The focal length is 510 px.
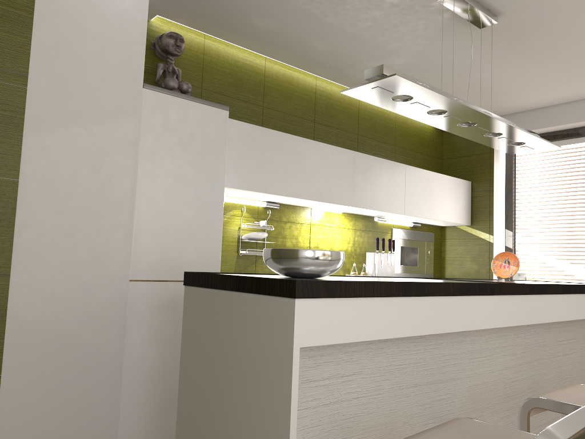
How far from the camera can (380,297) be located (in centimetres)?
172

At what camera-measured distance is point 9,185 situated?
2200 millimetres

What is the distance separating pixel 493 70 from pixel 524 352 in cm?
206

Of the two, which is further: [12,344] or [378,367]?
[12,344]

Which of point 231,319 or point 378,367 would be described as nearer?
point 231,319

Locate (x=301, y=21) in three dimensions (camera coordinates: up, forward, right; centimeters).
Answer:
(122, 311, 6)

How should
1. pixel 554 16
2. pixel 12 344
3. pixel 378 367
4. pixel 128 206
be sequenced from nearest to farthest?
pixel 378 367 → pixel 12 344 → pixel 128 206 → pixel 554 16

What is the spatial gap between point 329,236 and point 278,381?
2682 millimetres

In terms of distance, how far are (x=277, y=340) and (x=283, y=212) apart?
234 cm

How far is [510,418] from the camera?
270cm

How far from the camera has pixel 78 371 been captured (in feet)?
7.74

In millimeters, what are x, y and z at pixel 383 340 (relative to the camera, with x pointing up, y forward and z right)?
(-486, 2038, 364)

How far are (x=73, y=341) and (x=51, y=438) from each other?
1.41ft

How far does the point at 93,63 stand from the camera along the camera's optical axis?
2461 mm

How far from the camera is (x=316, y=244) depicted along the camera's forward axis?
4034 mm

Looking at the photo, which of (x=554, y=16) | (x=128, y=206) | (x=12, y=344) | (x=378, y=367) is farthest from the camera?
(x=554, y=16)

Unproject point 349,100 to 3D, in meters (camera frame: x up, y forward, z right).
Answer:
(1.02, 4.36, 0.49)

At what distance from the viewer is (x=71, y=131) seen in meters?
2.38

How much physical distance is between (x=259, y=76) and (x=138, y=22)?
1.23m

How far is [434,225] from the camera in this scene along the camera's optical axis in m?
5.12

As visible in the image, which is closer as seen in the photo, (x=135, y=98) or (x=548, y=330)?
(x=135, y=98)

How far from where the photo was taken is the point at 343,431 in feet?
6.14

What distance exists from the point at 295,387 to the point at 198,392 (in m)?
0.52
